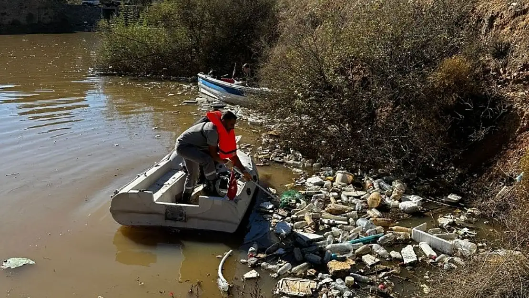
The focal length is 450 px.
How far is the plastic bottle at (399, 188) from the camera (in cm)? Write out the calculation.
Edges: (397, 179), (397, 200)
Real size ≈ 32.1 cm
Size in the image = 200 - 179 = 21 px
Distance from the camera = focal length * real size / size in the image = 450 * 32.1 / 21 = 687.9 cm
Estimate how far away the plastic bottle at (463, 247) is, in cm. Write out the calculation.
Edges: (452, 241), (476, 251)
Real size ≈ 30.9 cm
Size in the image = sqrt((476 - 452)^2 + (251 - 241)^2) = 26 px
Distance from the camera = focal length * real size / size in the image = 450 * 30.9 / 26 = 534.8 cm
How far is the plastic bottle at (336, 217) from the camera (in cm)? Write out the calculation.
Edges: (321, 215), (348, 218)
Real size ≈ 39.0 cm
Size in the image = sqrt((348 - 321)^2 + (218 - 215)^2) = 27 px
Distance from the camera = focal length * real size / size in the image = 450 * 39.0 / 27 = 650.0 cm
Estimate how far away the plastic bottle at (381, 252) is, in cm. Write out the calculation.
Edges: (372, 244), (388, 256)
Real size ≈ 24.9 cm
Size in the image = sqrt((388 - 372)^2 + (256 - 244)^2) = 20 px
Distance from the camera = focal length * real size / size in the image = 450 * 24.9 / 20 = 560.2 cm
